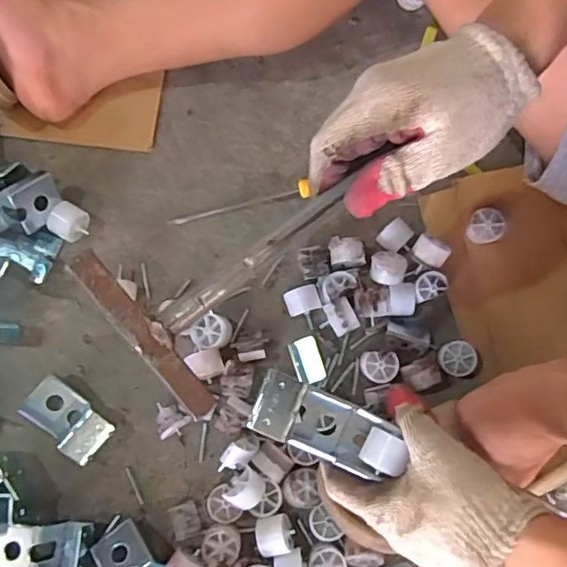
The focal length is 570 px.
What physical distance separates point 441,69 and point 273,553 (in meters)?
0.416

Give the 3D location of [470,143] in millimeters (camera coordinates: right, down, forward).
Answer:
(107, -79, 327)

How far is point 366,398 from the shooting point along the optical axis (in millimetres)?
546

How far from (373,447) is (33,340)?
36.8 centimetres

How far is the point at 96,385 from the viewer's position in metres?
0.564

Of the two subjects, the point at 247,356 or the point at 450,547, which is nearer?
the point at 450,547

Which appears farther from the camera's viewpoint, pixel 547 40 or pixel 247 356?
pixel 247 356

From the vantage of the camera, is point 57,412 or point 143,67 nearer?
point 57,412

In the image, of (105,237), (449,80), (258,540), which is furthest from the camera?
(105,237)

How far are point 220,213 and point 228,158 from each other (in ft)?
0.207

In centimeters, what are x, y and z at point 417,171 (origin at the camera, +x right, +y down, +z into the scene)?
(7.8, -6.4, 33.1)

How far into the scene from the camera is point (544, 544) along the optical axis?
0.303m

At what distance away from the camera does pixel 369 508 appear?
37.5 cm

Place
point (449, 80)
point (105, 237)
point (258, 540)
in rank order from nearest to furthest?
point (449, 80) → point (258, 540) → point (105, 237)

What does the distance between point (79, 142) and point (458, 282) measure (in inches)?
16.90

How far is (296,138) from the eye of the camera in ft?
2.039

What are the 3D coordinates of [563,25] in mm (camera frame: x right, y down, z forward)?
(160, -147, 327)

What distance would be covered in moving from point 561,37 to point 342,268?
293mm

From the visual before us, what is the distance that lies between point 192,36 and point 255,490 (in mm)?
442

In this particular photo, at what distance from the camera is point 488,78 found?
32.0 cm

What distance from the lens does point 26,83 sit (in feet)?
1.910

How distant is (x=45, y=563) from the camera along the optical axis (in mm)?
510

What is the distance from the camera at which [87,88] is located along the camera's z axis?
59.7cm
